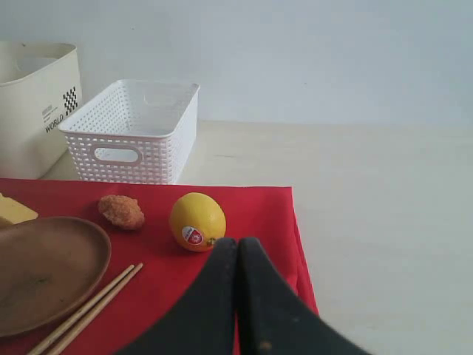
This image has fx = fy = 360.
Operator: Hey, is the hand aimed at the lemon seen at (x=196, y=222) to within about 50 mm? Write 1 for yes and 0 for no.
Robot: 0
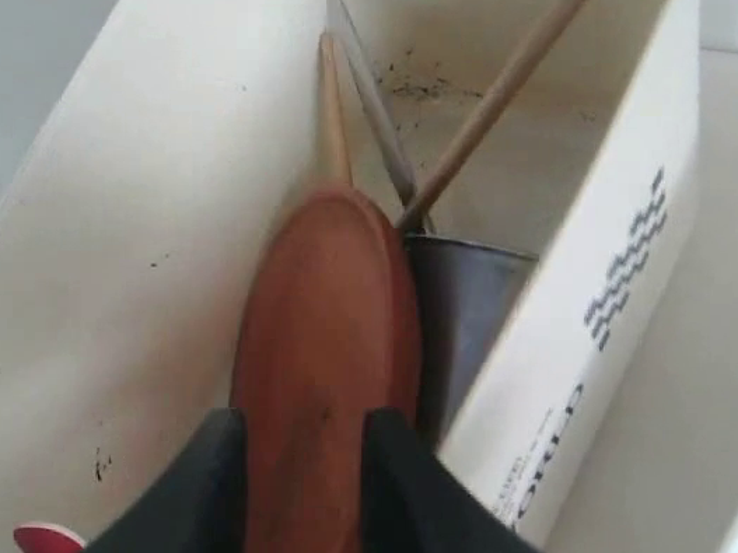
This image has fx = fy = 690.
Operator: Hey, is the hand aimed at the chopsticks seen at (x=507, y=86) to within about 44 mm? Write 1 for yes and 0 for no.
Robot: 0
